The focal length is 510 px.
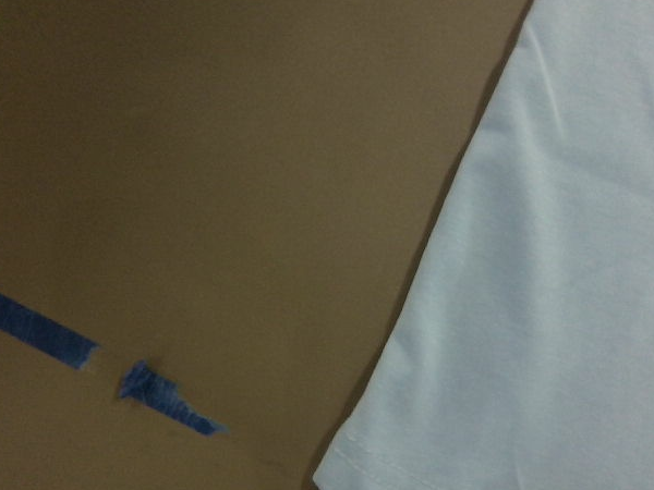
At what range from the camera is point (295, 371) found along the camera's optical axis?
165 mm

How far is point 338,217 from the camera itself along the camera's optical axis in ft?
0.556

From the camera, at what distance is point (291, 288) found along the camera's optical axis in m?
0.167

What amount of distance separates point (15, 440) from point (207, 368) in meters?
0.064

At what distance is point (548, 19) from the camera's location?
0.584 ft

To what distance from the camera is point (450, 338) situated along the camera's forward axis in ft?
0.547

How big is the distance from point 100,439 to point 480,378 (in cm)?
12.4

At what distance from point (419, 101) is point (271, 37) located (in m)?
0.055

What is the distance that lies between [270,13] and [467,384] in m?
0.142

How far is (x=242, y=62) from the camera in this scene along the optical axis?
173mm

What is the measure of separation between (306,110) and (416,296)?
7.3cm

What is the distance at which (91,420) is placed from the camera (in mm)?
161

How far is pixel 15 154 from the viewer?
16.8 cm

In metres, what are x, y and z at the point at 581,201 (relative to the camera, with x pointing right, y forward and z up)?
(0.087, 0.173, 0.015)

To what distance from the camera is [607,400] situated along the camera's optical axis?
167 millimetres

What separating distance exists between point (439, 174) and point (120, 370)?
12.3cm

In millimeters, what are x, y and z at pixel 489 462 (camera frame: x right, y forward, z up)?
(53, 164, -71)

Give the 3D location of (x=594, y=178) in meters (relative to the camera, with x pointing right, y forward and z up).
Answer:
(0.092, 0.174, 0.023)
